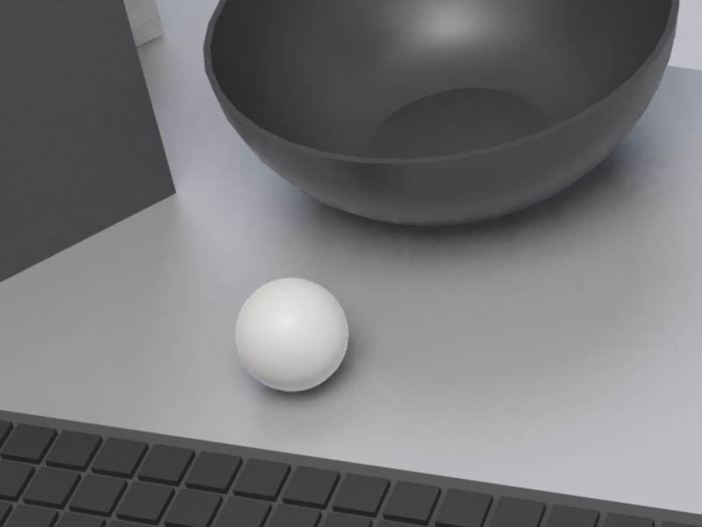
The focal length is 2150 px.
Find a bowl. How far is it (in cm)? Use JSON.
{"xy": [435, 96], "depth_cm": 94.5}
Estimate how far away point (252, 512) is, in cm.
75.5
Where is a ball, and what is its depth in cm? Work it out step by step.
Pixel: (291, 334)
Opposite edges: (251, 295), (331, 374)
Size in pixels = sqrt((331 - 251)^2 + (374 - 295)^2) = 112 px
Actual size ≈ 4.2 cm
Depth = focal length * actual size / size in pixels = 2150 * 4.2 / 112 = 80.6 cm
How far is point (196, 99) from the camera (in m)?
0.980
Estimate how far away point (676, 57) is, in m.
2.521
